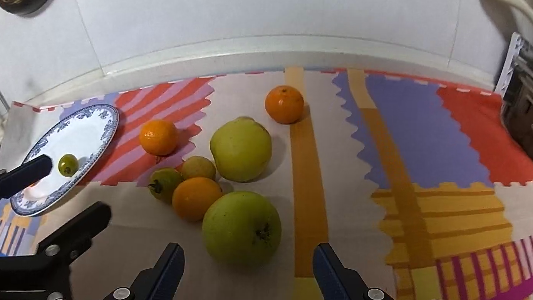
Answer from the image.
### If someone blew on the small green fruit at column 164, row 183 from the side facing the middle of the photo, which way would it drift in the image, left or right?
Left

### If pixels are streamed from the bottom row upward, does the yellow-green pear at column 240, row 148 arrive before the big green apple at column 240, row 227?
No

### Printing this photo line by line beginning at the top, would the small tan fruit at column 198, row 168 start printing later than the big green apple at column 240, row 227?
No

